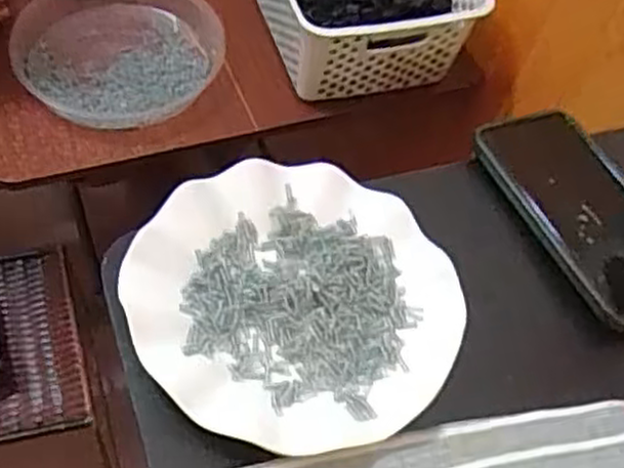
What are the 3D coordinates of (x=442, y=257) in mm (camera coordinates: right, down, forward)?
(74, 14, 454)

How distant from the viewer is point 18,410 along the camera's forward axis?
2.651 ft

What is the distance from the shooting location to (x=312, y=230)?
0.469 metres

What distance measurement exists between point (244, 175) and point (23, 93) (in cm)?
42.4

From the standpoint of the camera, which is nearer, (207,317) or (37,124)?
(207,317)

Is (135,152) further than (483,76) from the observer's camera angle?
No

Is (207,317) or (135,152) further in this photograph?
(135,152)

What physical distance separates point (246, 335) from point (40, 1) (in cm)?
62.6

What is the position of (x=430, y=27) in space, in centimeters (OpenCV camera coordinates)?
(11.7, -21.0, 79.2)

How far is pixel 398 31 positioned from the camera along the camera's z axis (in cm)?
77.8

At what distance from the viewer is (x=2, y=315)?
0.875 meters

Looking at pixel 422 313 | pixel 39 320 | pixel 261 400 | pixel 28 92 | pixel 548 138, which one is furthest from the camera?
pixel 39 320

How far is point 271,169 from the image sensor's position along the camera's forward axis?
1.570ft

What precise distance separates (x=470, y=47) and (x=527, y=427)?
573 millimetres

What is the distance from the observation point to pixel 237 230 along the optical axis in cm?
46.0

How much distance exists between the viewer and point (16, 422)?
2.619 feet

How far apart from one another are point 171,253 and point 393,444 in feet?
0.532

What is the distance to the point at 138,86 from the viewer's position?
2.707ft

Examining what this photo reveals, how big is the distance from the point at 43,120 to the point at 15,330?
0.267m

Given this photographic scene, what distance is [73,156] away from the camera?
764mm

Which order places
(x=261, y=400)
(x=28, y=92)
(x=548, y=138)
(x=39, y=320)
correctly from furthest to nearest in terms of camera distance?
(x=39, y=320) → (x=28, y=92) → (x=548, y=138) → (x=261, y=400)

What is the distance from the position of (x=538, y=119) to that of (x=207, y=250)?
259 millimetres

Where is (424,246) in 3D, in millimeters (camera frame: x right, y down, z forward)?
(65, 7, 464)
